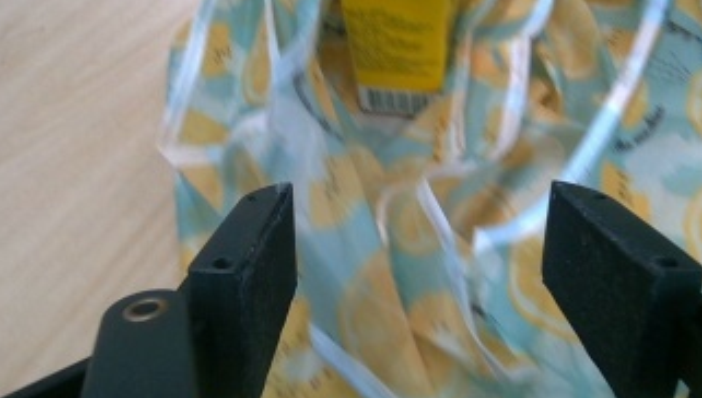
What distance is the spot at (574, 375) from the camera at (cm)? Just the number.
17.2
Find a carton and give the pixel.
(396, 16)
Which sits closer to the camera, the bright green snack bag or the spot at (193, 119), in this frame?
bright green snack bag not visible
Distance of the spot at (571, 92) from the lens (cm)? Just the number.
21.1
